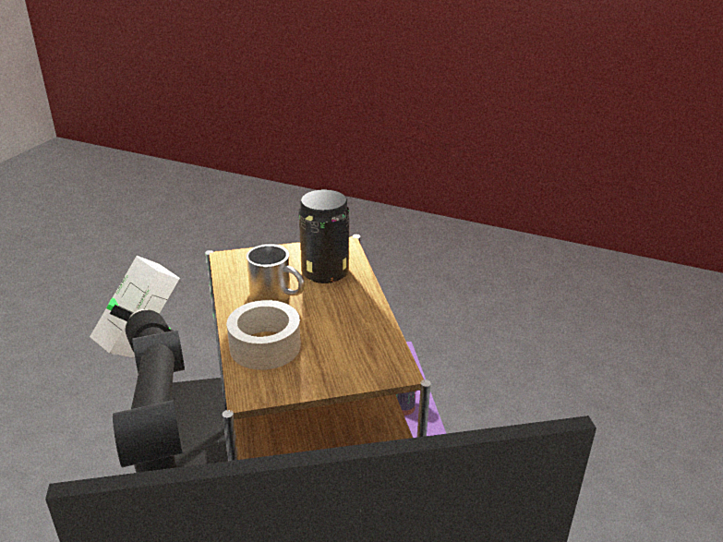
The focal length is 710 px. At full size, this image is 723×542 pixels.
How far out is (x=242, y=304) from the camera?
3.768ft

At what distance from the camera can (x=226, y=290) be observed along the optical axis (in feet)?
3.88

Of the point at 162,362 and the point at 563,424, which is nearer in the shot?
the point at 563,424

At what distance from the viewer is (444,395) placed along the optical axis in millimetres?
2778

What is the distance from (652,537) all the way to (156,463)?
1867 millimetres

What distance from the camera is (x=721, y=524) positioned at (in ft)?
7.47

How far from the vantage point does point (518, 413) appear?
8.857ft

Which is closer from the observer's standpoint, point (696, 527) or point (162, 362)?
point (162, 362)

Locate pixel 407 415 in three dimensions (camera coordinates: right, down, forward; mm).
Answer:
(102, 319, 1555)

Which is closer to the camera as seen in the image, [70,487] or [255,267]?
[70,487]

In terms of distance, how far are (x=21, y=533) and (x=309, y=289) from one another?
1631 mm

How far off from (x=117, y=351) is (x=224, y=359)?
48.7cm

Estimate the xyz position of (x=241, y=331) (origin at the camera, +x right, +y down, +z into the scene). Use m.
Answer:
(-0.180, 0.090, 1.055)

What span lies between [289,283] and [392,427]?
0.28 meters

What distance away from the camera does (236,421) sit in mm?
1121

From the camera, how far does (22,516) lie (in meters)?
2.27

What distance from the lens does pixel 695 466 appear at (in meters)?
2.48
